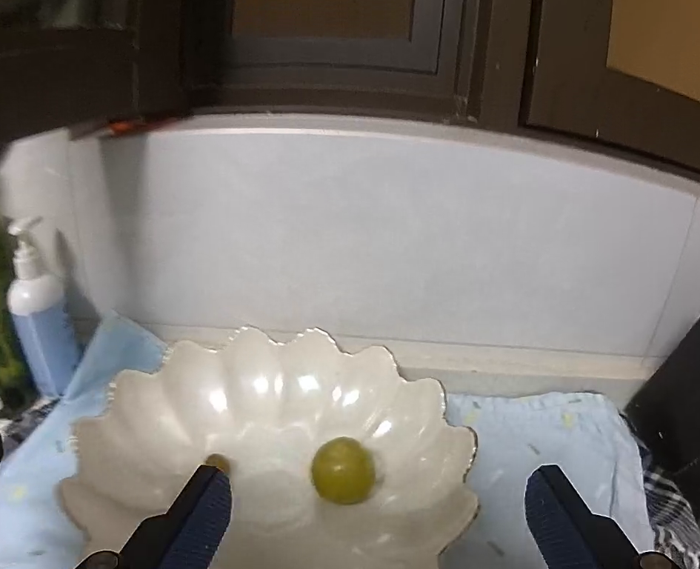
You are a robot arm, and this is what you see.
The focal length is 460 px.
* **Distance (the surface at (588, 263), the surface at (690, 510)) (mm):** 246
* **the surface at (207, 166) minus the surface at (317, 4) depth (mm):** -75
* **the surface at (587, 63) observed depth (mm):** 364
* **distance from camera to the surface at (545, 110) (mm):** 389
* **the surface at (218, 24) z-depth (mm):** 450
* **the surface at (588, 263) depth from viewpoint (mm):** 384
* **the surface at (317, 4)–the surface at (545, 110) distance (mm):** 269
